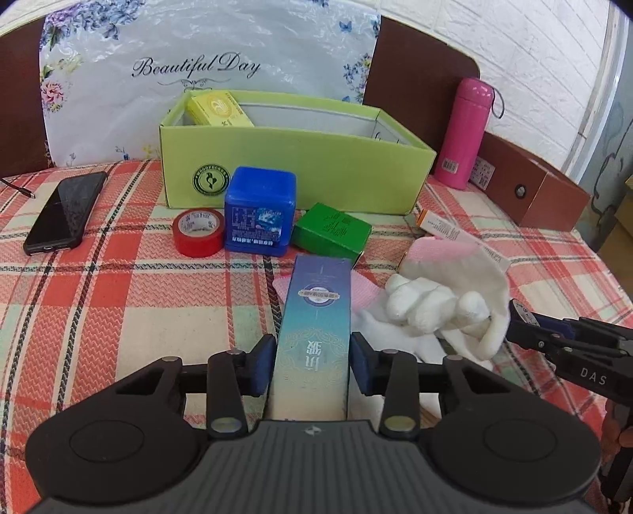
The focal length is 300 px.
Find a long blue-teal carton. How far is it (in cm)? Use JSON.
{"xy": [316, 320], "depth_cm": 14.1}
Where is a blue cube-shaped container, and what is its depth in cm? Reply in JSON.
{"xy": [259, 211], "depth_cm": 21.5}
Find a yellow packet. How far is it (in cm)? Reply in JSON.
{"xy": [217, 108], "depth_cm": 29.8}
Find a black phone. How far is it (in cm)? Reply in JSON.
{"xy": [65, 213], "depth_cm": 22.4}
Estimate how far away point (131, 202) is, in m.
0.26
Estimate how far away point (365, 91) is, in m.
0.38
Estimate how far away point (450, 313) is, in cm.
17.6
